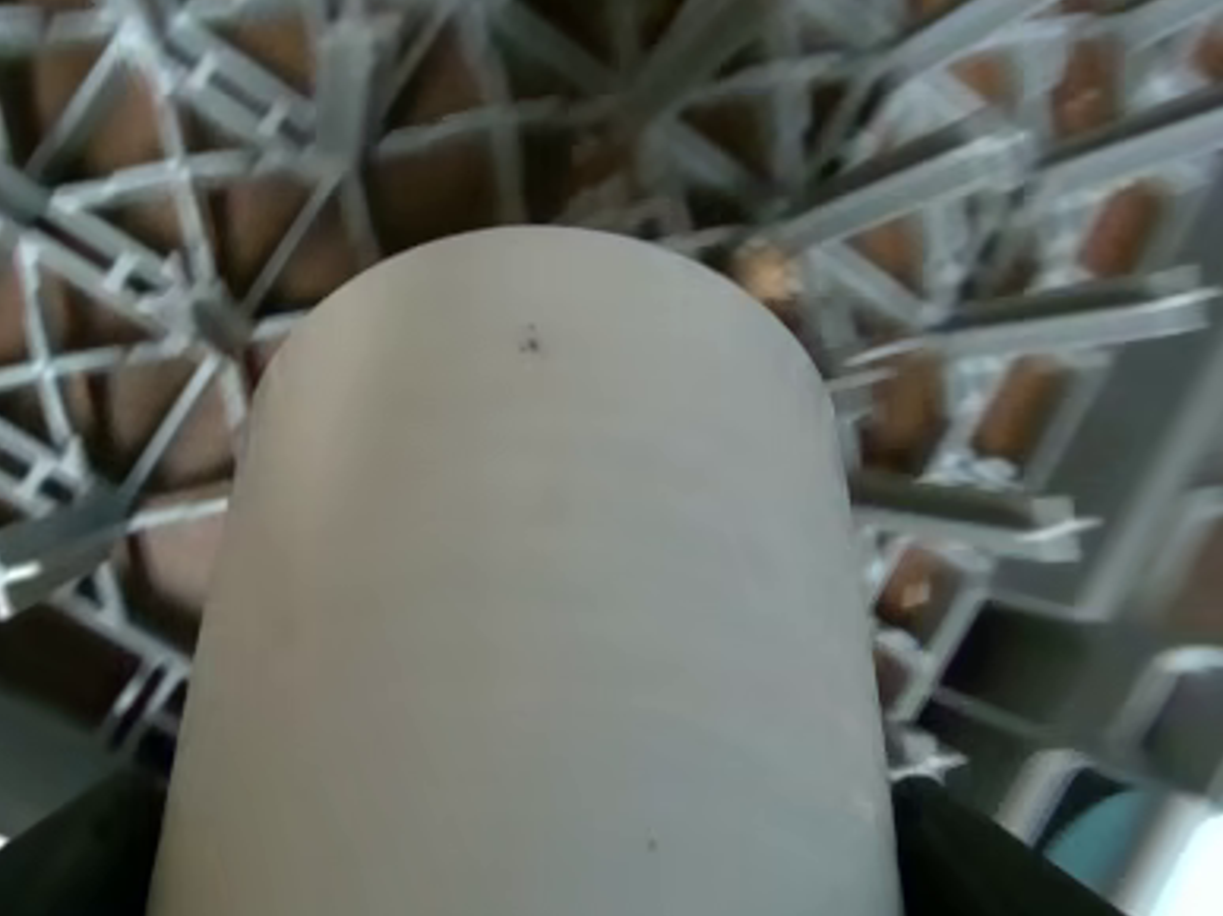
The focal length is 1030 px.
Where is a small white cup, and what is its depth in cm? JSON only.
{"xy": [535, 529], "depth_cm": 8.1}
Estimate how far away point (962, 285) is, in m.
0.277
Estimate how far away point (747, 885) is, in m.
0.070
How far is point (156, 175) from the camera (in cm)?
22.9
